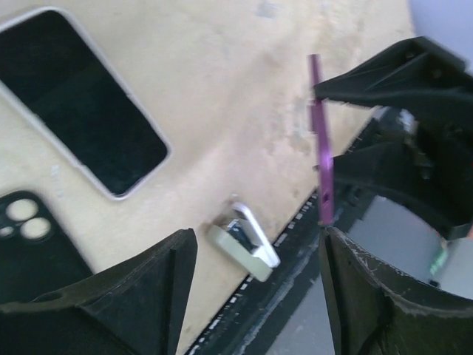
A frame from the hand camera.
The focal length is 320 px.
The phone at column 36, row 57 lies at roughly 9.1 inches from the camera.
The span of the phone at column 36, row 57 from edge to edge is 3.0 inches.
